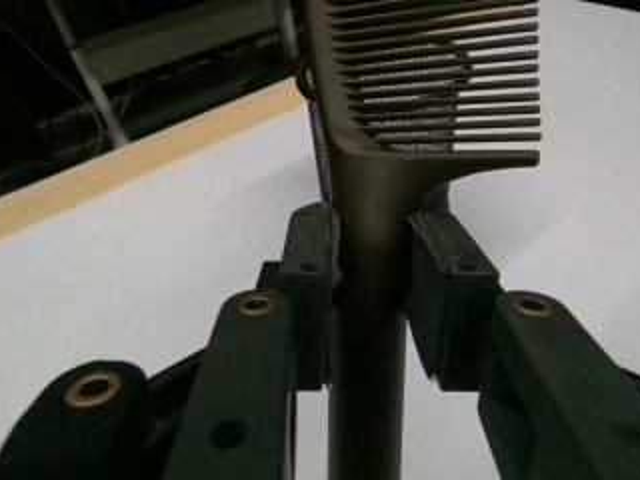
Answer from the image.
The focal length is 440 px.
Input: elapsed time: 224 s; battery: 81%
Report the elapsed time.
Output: 224 seconds
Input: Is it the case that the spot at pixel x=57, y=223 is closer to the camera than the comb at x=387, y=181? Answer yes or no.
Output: no
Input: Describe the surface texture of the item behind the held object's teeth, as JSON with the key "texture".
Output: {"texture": "mesh"}
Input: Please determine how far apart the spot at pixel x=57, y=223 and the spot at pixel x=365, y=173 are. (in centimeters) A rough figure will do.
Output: 30
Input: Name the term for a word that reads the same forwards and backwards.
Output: Palindrome
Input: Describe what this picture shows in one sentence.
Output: A black gripper holds a dark wide-toothed comb by its handle above a white surface with a wooden edge, with a dark mesh object behind the comb.
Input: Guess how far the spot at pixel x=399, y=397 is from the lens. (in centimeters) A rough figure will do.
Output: 11
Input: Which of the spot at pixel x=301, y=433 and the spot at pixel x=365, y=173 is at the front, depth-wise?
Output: spot at pixel x=365, y=173
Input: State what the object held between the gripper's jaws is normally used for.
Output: Combing or detangling hair
